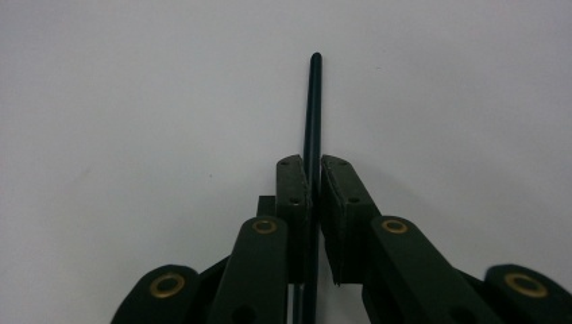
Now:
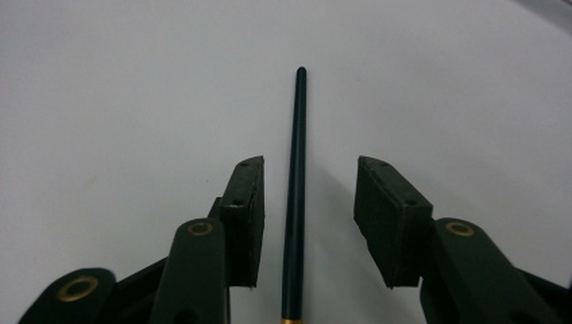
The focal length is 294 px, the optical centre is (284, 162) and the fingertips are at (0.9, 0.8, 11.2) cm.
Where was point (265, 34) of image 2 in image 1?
[275, 20]
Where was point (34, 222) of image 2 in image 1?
[24, 217]
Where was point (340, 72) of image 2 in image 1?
[357, 61]
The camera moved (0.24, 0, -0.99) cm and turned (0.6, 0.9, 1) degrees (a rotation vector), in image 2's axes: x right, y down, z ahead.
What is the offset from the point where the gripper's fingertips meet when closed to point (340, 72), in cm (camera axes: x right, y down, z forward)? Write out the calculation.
Match in image 1: (357, 61)
Lens distortion: small
With the camera's turn undone = (357, 61) rotated by (-0.6, -0.9, -1) degrees = (350, 64)
Shift in x = 350 - 340 = 10 px
Pixels from centre = 350 - 284 = 66 px
Depth = (focal length * move right - pixels from centre * move ahead) / shift = (294 * 0.24 - 66 * (-0.99)) / 10 = (70.56 - (-65.34)) / 10 = 135.9 / 10 = 13.6 cm
Right of the camera = (x - centre x) * depth / focal length = (340 - 284) * 13.6 / 294 = 2.6 cm
Down from the camera = (y - centre y) * depth / focal length = (72 - 162) * 13.6 / 294 = -4.2 cm
From the fingertips = (right, down, depth) - fingertips = (2.6, -4.2, 13.6) - (0.9, 0.8, 11.2) = (1.7, -5.0, 2.4) cm
Between the fingers? no
